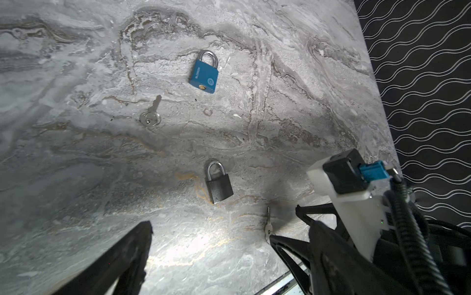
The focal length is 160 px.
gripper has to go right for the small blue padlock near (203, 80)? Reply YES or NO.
NO
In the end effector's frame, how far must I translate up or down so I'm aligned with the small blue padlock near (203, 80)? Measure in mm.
up: 50
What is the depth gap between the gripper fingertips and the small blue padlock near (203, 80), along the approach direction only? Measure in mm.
186
